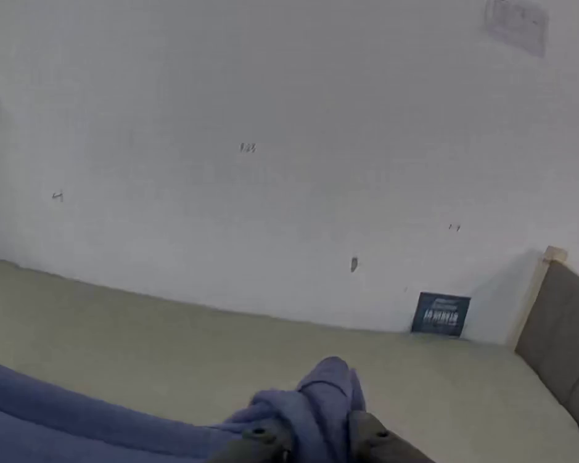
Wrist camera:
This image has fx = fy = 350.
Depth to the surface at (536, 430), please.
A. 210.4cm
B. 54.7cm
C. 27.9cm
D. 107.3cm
B
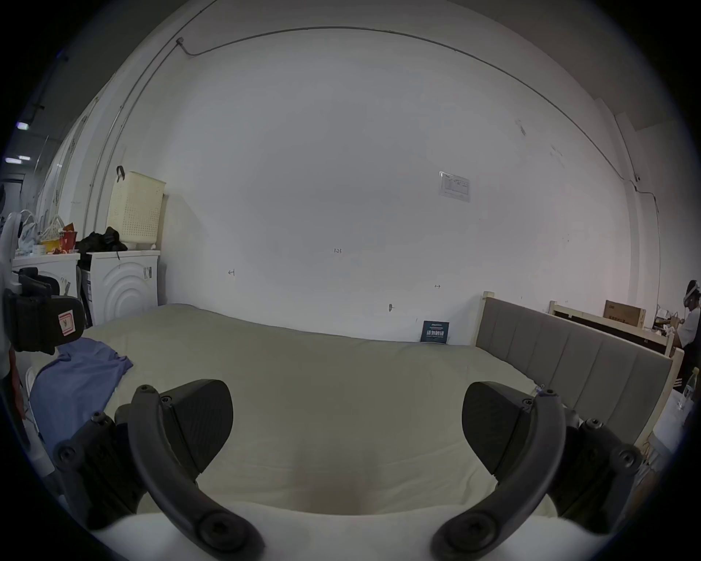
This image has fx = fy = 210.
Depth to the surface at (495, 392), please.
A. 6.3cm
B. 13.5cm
A
